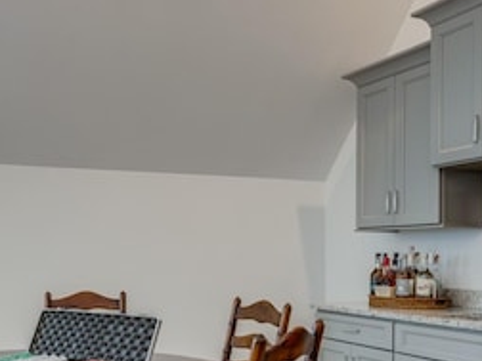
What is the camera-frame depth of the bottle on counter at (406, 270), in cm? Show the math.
Edge pixels: (411, 247), (408, 297)
Real size across the line of sight ~ 28.1 cm
Size in pixels = sqrt((411 - 408)**2 + (297 - 247)**2) = 50 px
Focal length ~ 690 px
Depth = focal length * real size / size in pixels = 690 * 28.1 / 50 = 387.8 cm
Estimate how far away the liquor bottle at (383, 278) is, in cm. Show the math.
Edge pixels: (385, 252), (382, 298)
Real size across the line of sight ~ 26.6 cm
Size in pixels = sqrt((385 - 382)**2 + (298 - 252)**2) = 46 px
Depth = focal length * real size / size in pixels = 690 * 26.6 / 46 = 399.0 cm
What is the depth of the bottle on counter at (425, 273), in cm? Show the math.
Edge pixels: (425, 253), (425, 298)
Real size across the line of sight ~ 25.0 cm
Size in pixels = 298 - 253 = 45 px
Depth = focal length * real size / size in pixels = 690 * 25.0 / 45 = 383.3 cm
